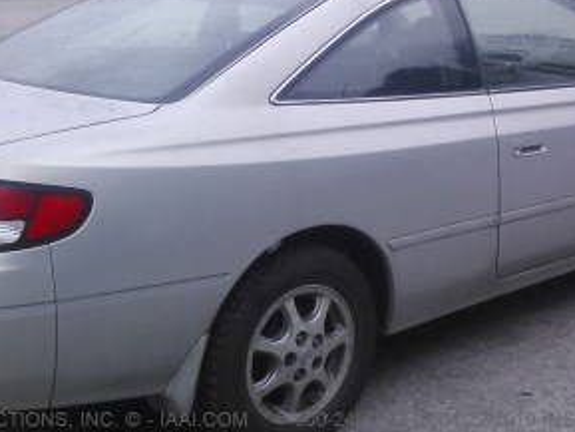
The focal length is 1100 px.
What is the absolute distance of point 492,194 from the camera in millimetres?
3950

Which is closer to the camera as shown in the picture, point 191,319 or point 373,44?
point 191,319

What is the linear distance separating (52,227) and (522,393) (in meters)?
1.95

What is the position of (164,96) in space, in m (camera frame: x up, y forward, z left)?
(0.36, 3.33, 0.38)

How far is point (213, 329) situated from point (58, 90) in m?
0.95

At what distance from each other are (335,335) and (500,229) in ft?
2.71

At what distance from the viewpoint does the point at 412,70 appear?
3.87 m

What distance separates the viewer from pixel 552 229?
423cm

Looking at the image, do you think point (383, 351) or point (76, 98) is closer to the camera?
point (76, 98)

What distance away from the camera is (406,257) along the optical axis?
12.2ft

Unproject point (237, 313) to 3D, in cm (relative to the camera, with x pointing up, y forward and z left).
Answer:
(-29, 327, 15)

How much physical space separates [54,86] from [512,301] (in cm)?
236

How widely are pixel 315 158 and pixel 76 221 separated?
83cm

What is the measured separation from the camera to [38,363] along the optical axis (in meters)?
2.94

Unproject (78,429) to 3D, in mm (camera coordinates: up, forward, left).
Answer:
(-725, 3762, 713)

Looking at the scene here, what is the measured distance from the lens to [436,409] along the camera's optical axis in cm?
391

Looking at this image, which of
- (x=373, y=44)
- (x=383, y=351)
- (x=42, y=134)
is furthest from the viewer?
(x=383, y=351)

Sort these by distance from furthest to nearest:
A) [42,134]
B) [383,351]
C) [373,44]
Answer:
[383,351] → [373,44] → [42,134]

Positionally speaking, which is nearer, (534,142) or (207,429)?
(207,429)

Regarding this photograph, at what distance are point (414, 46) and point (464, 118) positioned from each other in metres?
0.31

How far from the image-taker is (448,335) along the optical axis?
4.57 m

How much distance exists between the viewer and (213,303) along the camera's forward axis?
3199 mm

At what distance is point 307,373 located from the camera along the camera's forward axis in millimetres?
3532
